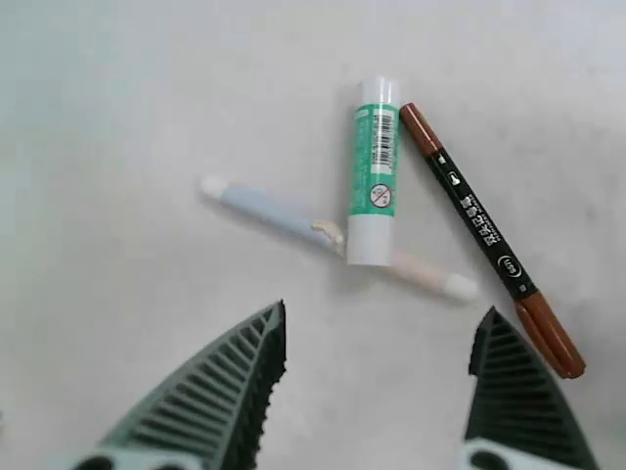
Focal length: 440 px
Hey, which is nearer the camera, the table at [117, 118] or the glue stick at [375, 186]?
Options: the table | the glue stick
-> the glue stick
At what distance from the camera does the spot at [247, 282] appear?
Options: 23.7 centimeters | 14.8 centimeters | 60.7 centimeters | 37.9 centimeters
-> 23.7 centimeters
Pick the nearer of the spot at [280, 175] and the spot at [47, 330].
Options: the spot at [47, 330] | the spot at [280, 175]
-> the spot at [280, 175]
